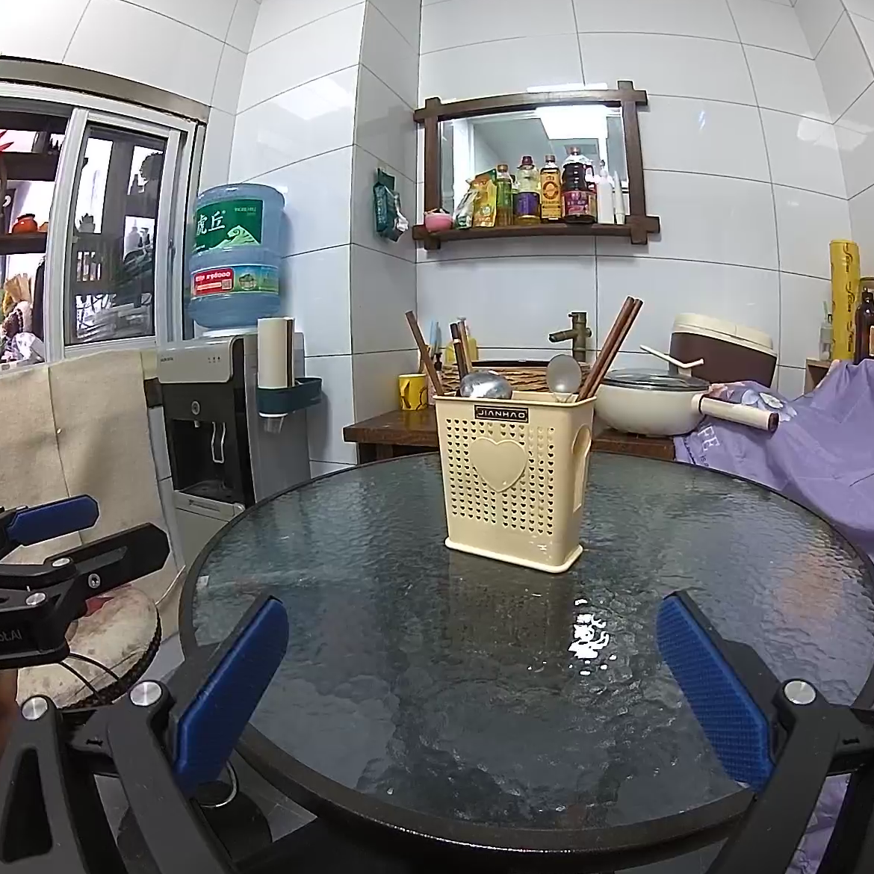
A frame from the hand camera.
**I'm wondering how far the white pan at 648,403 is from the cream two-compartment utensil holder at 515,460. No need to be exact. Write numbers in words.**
Sixty-three centimetres.

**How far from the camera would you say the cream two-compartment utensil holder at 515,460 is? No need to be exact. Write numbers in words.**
Forty centimetres.

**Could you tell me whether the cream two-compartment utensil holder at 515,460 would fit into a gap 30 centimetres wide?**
Yep.

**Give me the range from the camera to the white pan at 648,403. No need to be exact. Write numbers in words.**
Ninety-two centimetres.

